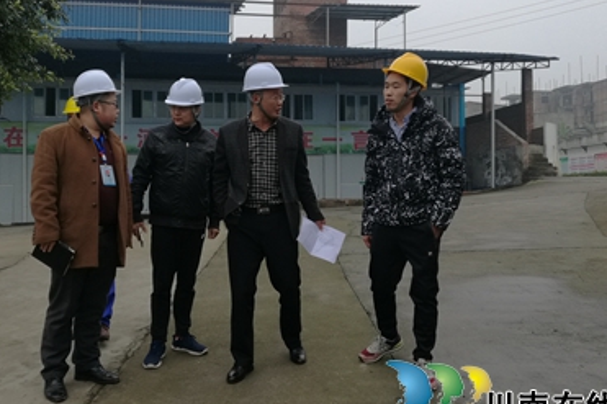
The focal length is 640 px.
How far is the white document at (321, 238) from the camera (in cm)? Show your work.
Edge pixels: (299, 231), (341, 248)
Real span ≈ 26.3 cm
Span in the image = √((341 − 299)² + (248 − 231)²) = 45 px
Depth = focal length × real span ÷ span in the image = 640 × 26.3 ÷ 45 = 374.0 cm
